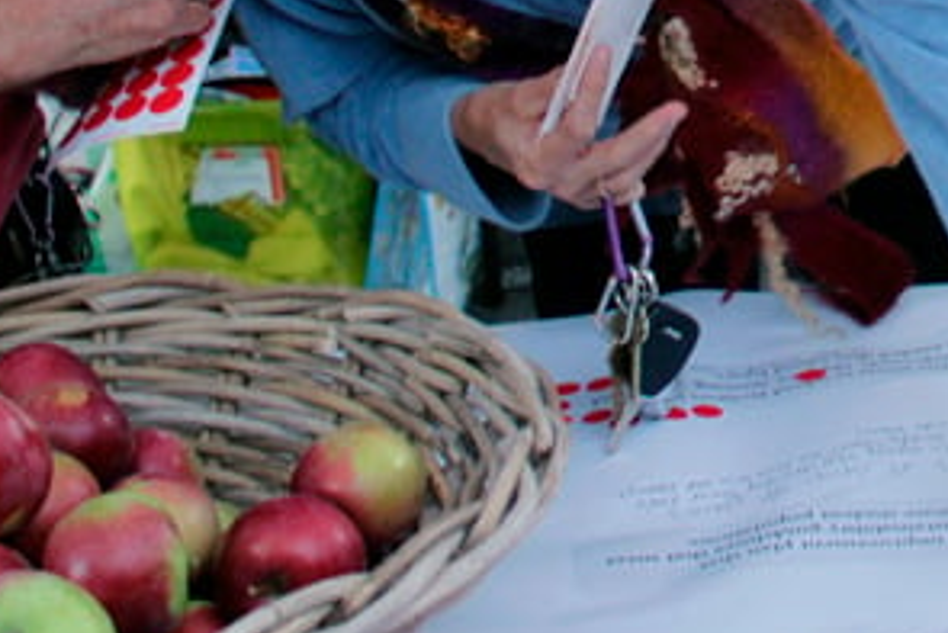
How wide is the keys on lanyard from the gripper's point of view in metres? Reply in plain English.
It measures about 0.05 meters.
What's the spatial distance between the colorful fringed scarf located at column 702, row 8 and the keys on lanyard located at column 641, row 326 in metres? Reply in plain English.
It comes to 0.18 meters.
